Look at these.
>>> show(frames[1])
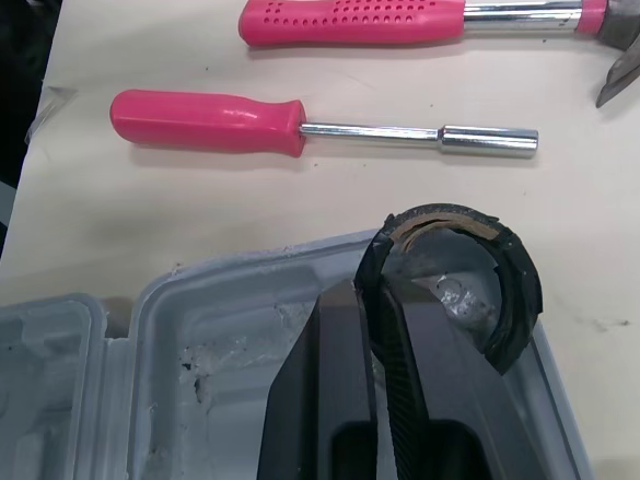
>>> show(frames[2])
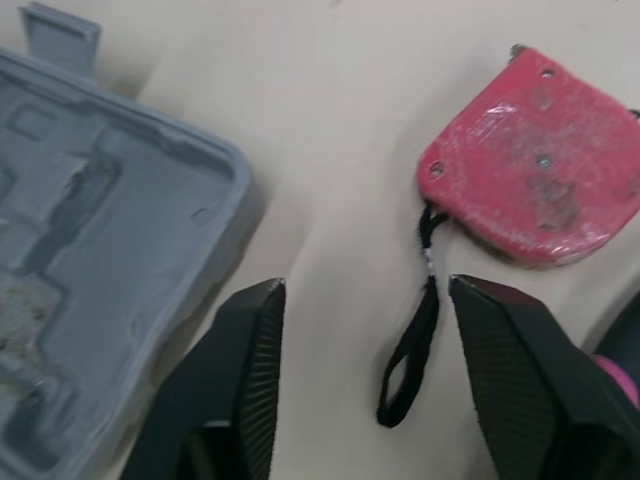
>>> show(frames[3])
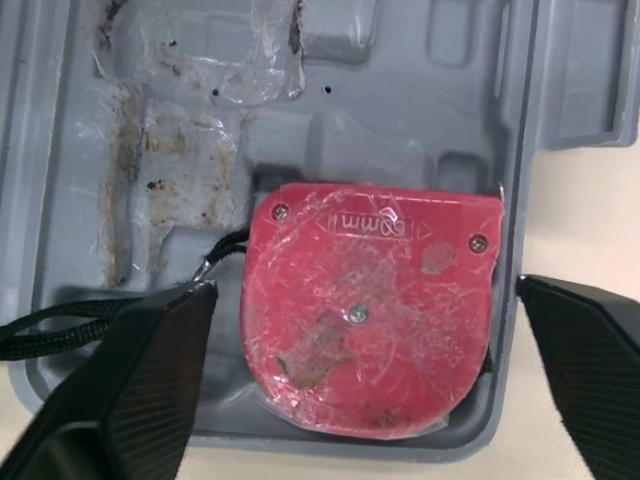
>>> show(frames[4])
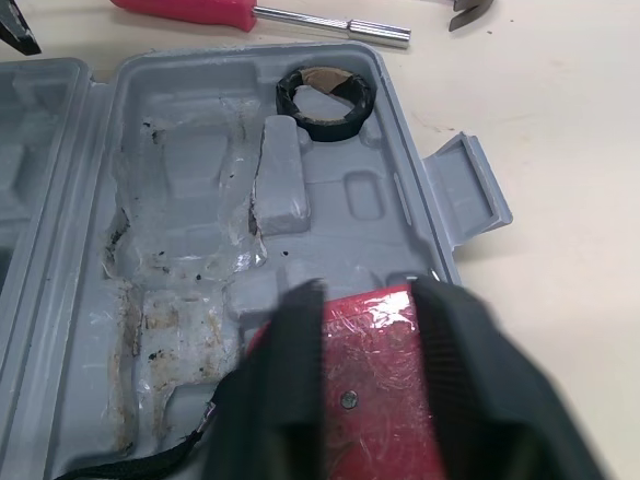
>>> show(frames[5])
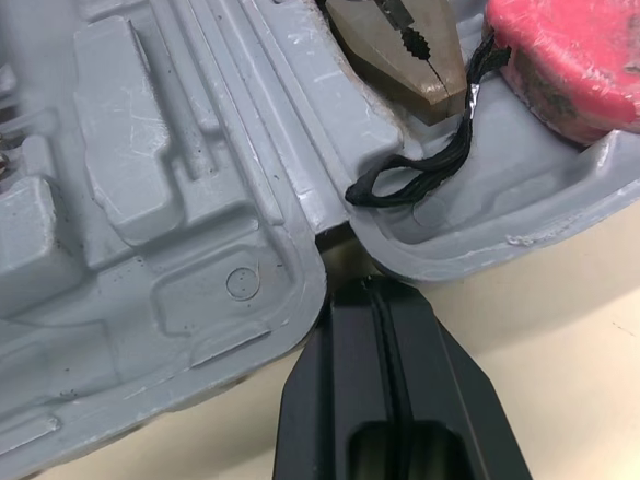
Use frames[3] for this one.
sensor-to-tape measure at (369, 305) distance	10.3 centimetres
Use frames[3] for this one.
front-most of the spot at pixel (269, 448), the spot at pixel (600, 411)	The spot at pixel (600, 411)
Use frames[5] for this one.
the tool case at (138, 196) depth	10.0 centimetres
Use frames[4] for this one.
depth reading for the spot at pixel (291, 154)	17.9 centimetres
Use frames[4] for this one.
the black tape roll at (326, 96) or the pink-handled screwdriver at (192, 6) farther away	The pink-handled screwdriver
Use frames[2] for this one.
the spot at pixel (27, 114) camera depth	19.7 centimetres
